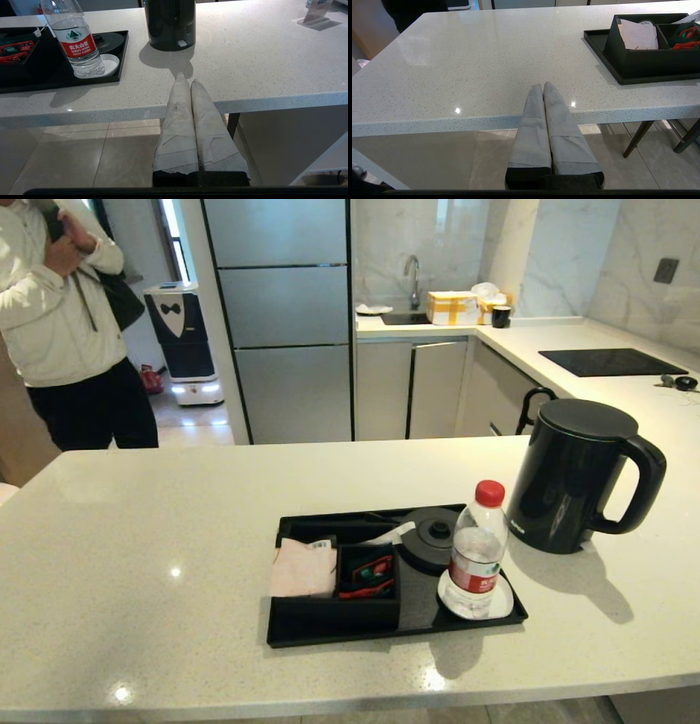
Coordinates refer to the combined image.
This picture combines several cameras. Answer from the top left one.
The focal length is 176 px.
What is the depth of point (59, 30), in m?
0.30
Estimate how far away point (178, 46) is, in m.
0.41
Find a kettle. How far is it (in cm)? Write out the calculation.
Location: (170, 24)
Edge pixels: (147, 25), (195, 25)
Size in pixels = 195 − 147 = 48 px
Physical size ≈ 11.4 cm
Depth = focal length × physical size ÷ size in pixels = 176 × 11.4 ÷ 48 = 41.8 cm
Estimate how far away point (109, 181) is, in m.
1.08
